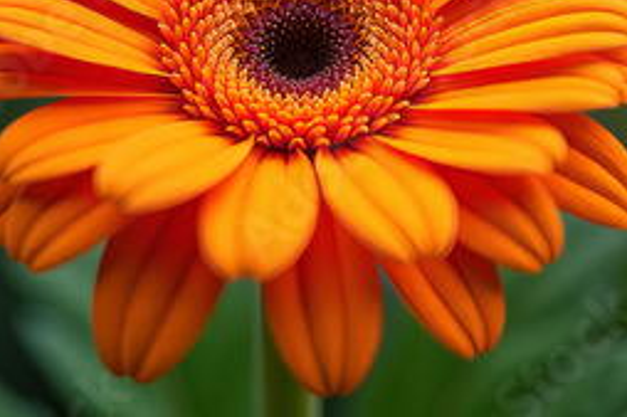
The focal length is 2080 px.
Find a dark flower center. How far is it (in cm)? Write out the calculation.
Location: (302, 48)
Edges: (245, 48), (359, 48)
Size in the image = 359 - 245 = 114 px
Real size ≈ 1.6 cm
Depth = focal length * real size / size in the image = 2080 * 1.6 / 114 = 29.2 cm
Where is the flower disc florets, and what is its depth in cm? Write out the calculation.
Location: (299, 40)
Edges: (164, 45), (438, 38)
Size in the image = sqrt((438 - 164)^2 + (45 - 38)^2) = 274 px
Real size ≈ 3.8 cm
Depth = focal length * real size / size in the image = 2080 * 3.8 / 274 = 28.8 cm
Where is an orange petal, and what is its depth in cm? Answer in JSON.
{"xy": [6, 70], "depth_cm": 25.2}
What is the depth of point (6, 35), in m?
0.246
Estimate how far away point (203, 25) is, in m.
0.279
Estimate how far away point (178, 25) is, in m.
0.277
